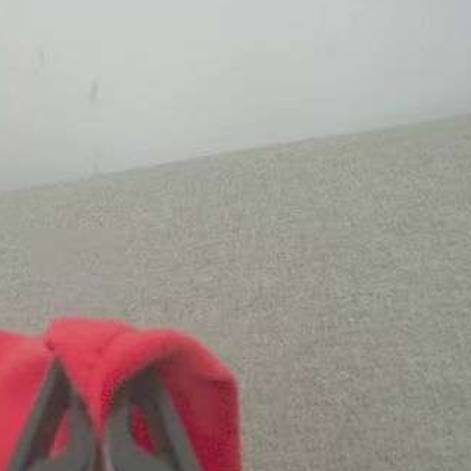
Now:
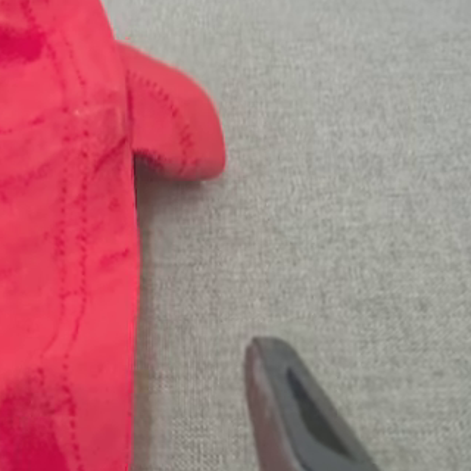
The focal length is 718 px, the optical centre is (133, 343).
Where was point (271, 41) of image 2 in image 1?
[352, 269]
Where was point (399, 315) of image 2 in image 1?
out of view
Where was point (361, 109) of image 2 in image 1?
[438, 340]
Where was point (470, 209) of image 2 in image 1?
out of view
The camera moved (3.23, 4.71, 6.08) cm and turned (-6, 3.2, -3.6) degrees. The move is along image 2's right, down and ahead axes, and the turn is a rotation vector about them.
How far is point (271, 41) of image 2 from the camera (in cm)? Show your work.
Match in image 1: (352, 269)
Lens distortion: small
Without the rotation = (352, 269) rotated by (6, -3.2, 3.6) degrees = (318, 206)
Shift in y = 206 − 41 = 165 px
Pixels from centre = 206 − 343 = -137 px
Depth = (focal length × move down − pixels from centre × move ahead) / shift = (718 × 4.71 − (-137) × 6.08) / 165 = (3381.78 − (-832.96)) / 165 = 4214.74 / 165 = 25.5 cm
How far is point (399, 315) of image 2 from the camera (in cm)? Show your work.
Match in image 1: out of view, so can't triangulate
Depth by eye ≈ 16.2 cm
